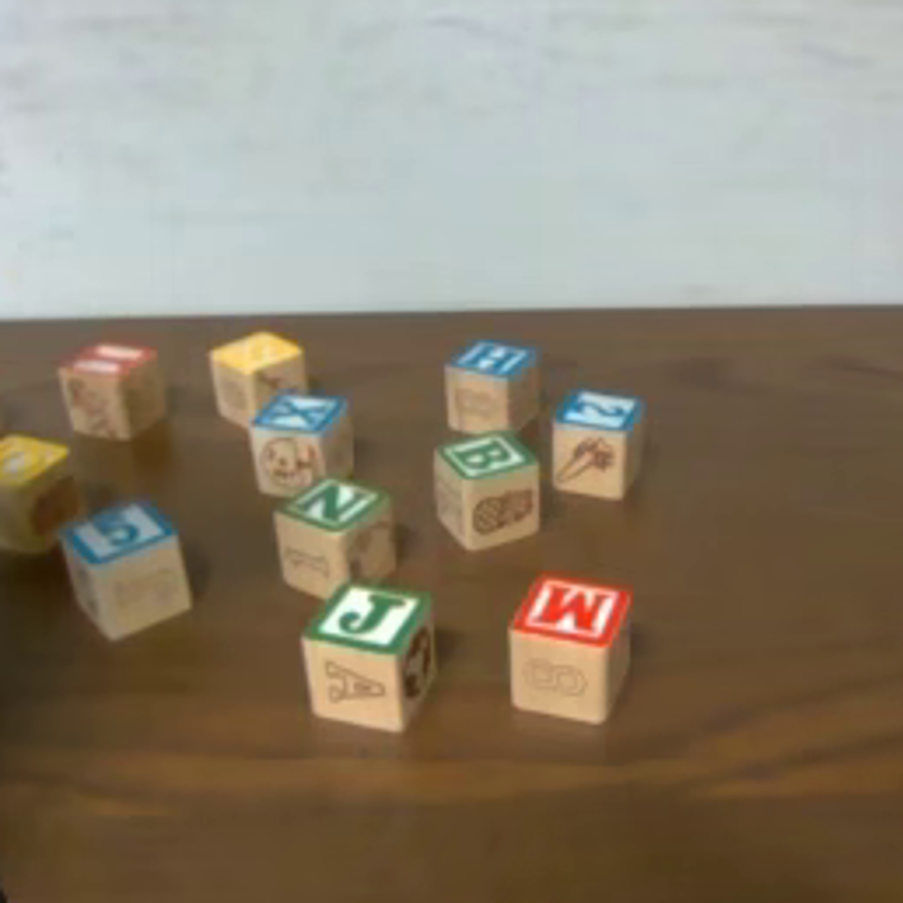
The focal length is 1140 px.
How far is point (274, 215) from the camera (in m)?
0.580
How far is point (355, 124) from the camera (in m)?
0.558
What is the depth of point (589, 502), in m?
0.449
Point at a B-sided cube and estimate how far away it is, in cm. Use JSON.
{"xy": [372, 638], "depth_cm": 32.7}
